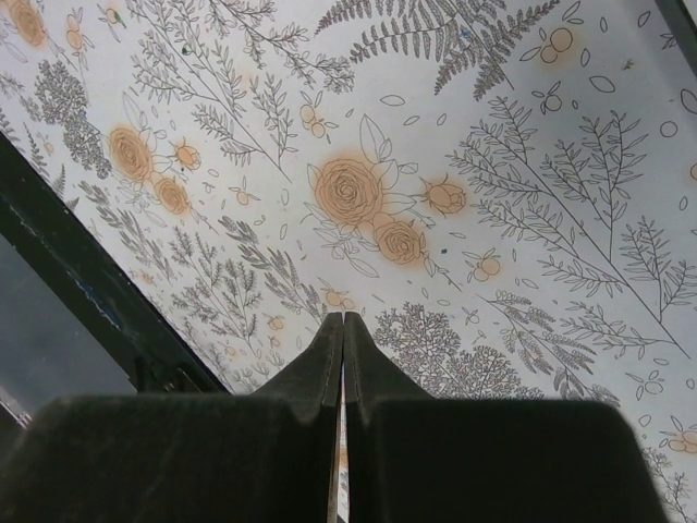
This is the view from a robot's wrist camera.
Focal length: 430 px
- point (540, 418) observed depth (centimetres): 3.3
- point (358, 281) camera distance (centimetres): 27.4
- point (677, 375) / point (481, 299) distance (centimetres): 10.3
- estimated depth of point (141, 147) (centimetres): 29.8
